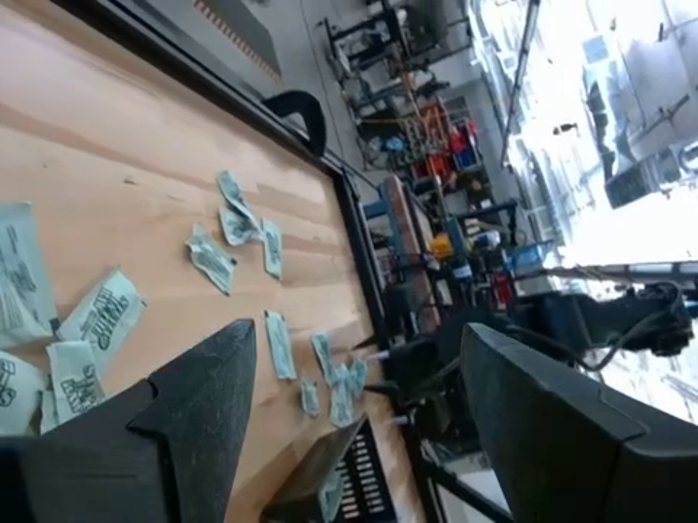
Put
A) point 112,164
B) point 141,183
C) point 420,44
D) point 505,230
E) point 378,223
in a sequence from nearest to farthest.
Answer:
point 112,164
point 141,183
point 378,223
point 505,230
point 420,44

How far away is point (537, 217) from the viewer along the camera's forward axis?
411.2 centimetres

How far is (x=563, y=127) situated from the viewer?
4030 millimetres

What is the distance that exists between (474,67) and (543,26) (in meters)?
0.600

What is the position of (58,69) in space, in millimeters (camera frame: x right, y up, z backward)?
(-168, 112, -263)

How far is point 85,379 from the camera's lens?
21.2cm

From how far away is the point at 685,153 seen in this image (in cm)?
336.1

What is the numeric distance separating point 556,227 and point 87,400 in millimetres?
4299

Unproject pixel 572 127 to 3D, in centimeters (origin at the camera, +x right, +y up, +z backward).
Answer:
(184.9, 111.8, -400.9)

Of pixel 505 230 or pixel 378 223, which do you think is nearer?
pixel 378 223

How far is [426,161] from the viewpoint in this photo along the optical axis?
4.232m

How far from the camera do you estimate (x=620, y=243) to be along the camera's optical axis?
3877mm

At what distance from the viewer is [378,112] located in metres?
4.306

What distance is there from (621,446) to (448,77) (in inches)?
179.01

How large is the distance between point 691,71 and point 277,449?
402.0 centimetres

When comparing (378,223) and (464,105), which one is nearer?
(378,223)

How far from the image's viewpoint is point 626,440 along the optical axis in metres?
0.062

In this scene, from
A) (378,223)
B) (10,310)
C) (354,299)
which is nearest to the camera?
(10,310)

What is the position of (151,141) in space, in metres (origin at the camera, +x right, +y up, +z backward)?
(-0.142, 0.087, -0.332)

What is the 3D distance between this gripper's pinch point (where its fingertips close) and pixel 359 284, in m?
0.675

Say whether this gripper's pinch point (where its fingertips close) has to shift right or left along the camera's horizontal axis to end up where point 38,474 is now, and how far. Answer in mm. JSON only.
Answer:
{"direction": "left", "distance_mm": 30}

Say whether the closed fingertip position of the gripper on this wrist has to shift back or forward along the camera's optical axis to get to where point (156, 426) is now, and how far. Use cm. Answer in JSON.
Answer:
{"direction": "back", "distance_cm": 5.0}

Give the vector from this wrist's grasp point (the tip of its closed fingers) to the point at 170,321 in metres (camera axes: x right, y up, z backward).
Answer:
(-0.117, -0.018, -0.183)

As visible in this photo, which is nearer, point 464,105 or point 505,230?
point 505,230

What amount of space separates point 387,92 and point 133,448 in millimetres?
4510

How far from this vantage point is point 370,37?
4.204m

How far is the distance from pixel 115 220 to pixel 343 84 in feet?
14.622
